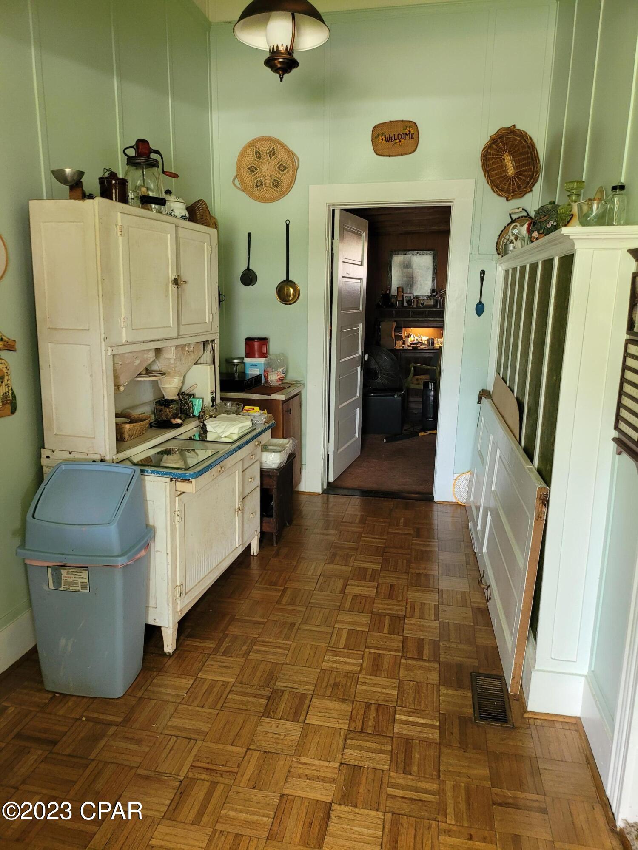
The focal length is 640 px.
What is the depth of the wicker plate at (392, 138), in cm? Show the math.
Opposite edges: (371, 138), (419, 138)
Real size ≈ 30.9 cm
Size in the image = 419 − 371 = 48 px
Distance from the camera = focal length × real size ÷ size in the image = 640 × 30.9 ÷ 48 = 412.0 cm
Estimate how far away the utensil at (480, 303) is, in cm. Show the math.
Opposite edges: (480, 270), (479, 317)
Real size ≈ 30.4 cm
Size in the image = √((480 − 479)² + (317 − 270)²) = 47 px
Distance from the camera = focal length × real size ÷ size in the image = 640 × 30.4 ÷ 47 = 414.0 cm
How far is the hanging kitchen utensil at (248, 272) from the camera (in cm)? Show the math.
Opposite edges: (248, 232), (248, 286)
Real size ≈ 37.2 cm
Size in the image = 286 − 232 = 54 px
Distance from the camera = focal length × real size ÷ size in the image = 640 × 37.2 ÷ 54 = 440.9 cm
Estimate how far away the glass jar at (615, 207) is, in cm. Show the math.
Opposite edges: (618, 183), (615, 225)
Real size ≈ 13.5 cm
Size in the image = √((618 − 615)² + (225 − 183)²) = 42 px
Distance from the camera = focal length × real size ÷ size in the image = 640 × 13.5 ÷ 42 = 205.7 cm
